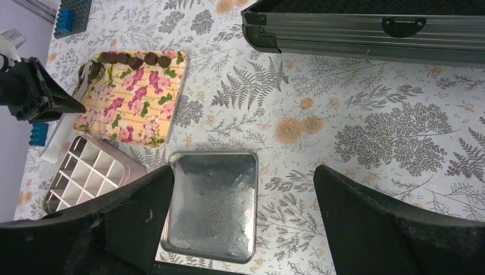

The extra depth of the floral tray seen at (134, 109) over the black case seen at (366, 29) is 322 mm.
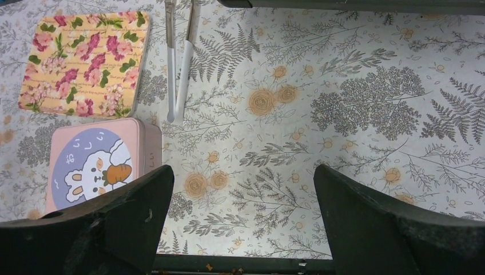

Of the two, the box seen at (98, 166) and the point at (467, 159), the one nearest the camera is the point at (467, 159).
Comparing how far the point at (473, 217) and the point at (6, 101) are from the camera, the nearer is the point at (473, 217).
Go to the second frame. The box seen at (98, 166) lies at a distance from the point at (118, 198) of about 349 mm.
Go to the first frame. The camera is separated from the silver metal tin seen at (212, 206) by 445 mm.
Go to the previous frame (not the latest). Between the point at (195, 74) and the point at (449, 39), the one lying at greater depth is the point at (195, 74).
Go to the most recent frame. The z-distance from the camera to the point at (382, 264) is 75 mm.
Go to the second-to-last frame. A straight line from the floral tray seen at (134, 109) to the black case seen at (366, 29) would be 489 mm long.
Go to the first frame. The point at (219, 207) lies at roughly 439 mm from the camera.
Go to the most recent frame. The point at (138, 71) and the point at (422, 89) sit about 467 mm from each other.
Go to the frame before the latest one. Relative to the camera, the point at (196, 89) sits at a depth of 512 mm.
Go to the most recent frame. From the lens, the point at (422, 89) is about 336 mm away.
